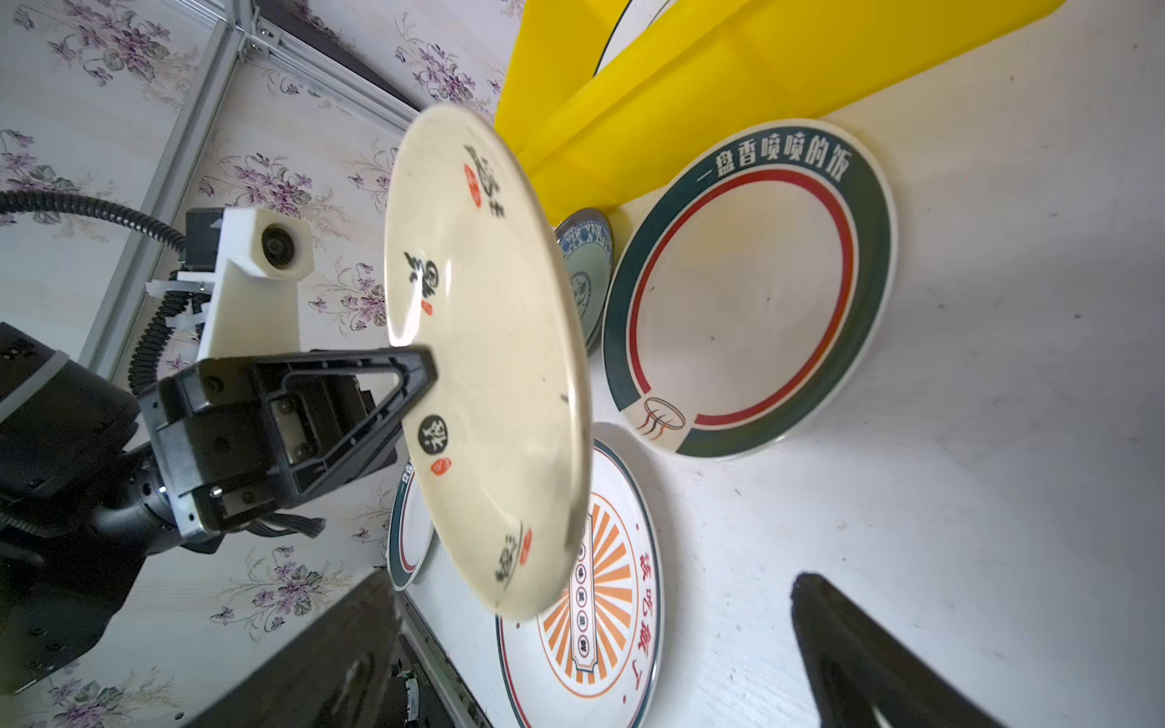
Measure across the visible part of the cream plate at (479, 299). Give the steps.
Real span ≈ 13.5 cm
Edge pixels: (449, 105), (529, 616)
Span in the image = √((529 - 449)² + (616 - 105)²) = 517 px
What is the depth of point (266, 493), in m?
0.180
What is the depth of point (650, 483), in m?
0.256
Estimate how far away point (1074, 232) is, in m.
0.134
